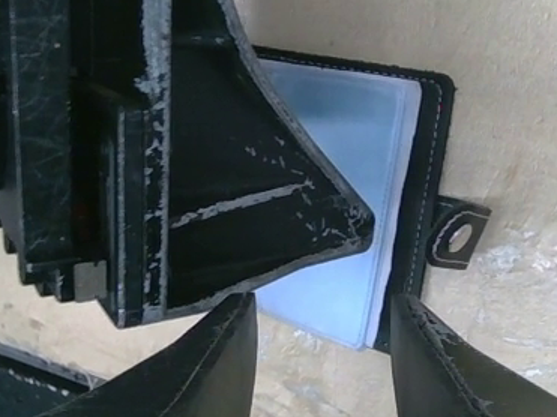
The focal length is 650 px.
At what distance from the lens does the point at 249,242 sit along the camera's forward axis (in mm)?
173

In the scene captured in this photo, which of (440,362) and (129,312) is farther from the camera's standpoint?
(129,312)

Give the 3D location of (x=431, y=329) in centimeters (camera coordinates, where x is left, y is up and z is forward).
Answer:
(-2.7, -2.1, 11.4)

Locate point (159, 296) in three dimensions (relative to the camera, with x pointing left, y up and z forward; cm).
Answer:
(2.6, -1.9, 14.6)

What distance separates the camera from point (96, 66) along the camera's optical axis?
0.144m

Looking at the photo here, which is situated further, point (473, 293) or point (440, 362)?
point (473, 293)

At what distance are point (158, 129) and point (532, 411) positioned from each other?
0.089 m

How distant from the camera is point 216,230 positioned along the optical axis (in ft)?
0.543

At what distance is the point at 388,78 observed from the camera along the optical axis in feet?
0.695

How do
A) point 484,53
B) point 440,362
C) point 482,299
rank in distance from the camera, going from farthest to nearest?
point 482,299 > point 484,53 > point 440,362

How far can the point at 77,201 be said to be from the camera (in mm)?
145

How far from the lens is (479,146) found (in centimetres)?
21.3

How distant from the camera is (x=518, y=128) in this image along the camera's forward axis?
20.5 cm

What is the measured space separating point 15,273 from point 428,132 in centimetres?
23.1

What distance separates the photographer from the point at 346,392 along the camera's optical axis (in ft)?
0.862

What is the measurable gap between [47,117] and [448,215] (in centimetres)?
13.8

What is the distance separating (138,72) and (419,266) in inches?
5.08

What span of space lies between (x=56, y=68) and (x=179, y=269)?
2.14 inches

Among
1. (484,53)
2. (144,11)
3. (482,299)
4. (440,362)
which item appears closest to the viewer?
(440,362)

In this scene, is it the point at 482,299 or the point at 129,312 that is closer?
the point at 129,312

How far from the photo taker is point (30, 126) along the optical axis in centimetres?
13.2

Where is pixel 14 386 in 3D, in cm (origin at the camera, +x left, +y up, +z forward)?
(14.0, -9.5, 35.9)

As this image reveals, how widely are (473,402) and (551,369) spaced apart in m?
0.159
